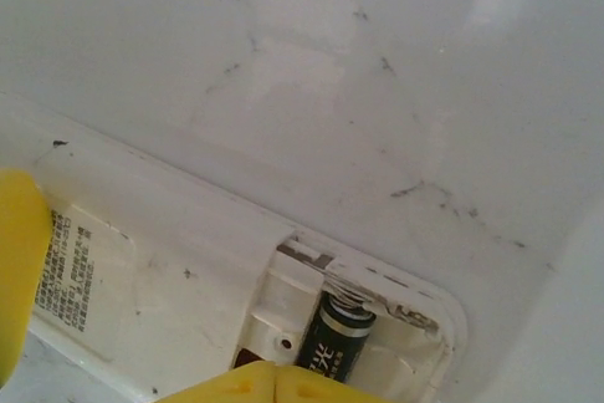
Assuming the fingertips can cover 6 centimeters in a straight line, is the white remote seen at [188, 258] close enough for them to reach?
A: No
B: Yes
B: Yes

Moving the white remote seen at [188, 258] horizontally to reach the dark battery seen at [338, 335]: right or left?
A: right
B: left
A: right

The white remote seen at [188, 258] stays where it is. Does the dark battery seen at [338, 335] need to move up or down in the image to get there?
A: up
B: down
A: up

